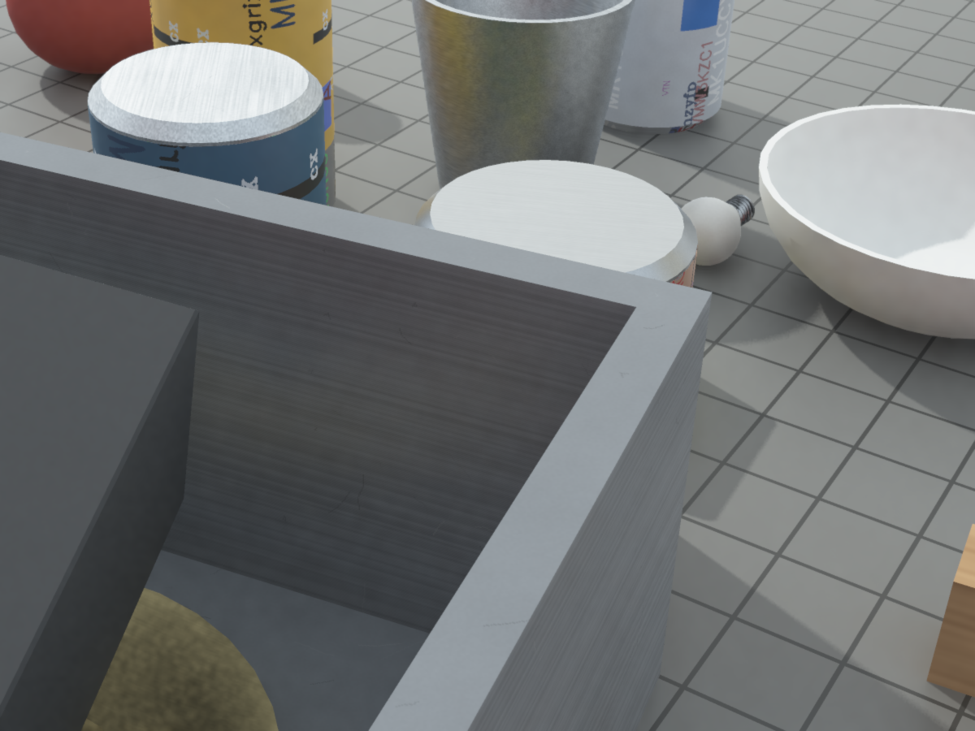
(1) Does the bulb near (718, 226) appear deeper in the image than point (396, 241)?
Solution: yes
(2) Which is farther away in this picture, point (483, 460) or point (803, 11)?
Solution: point (803, 11)
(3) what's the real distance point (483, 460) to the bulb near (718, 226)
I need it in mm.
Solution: 238
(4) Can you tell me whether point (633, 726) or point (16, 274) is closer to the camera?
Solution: point (16, 274)
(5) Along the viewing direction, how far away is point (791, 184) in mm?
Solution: 603
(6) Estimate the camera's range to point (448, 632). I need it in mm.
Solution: 246
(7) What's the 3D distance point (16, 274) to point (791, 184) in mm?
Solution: 358
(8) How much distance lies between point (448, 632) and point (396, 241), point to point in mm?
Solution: 133
